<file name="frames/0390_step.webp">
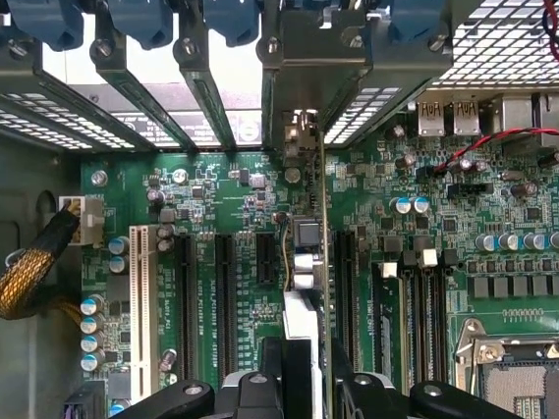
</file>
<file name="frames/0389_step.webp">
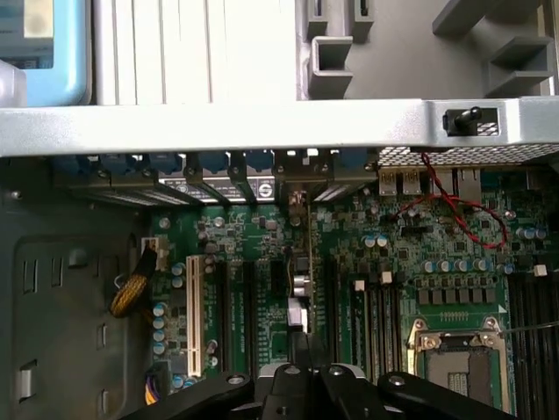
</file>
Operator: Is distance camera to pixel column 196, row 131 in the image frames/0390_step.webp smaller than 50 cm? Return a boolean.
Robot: True
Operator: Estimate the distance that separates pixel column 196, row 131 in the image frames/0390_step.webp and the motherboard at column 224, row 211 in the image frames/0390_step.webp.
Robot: About 4.5 cm.
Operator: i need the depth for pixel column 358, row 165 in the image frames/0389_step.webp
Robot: About 16.0 cm.
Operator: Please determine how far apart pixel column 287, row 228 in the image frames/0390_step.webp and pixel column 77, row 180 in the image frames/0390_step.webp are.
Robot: About 11.4 cm.
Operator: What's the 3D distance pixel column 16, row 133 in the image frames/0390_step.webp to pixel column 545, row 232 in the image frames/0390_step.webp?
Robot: About 25.6 cm.
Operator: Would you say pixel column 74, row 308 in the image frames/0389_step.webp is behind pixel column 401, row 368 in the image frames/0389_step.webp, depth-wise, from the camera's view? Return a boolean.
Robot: False
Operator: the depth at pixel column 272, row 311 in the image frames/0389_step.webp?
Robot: About 26.2 cm.
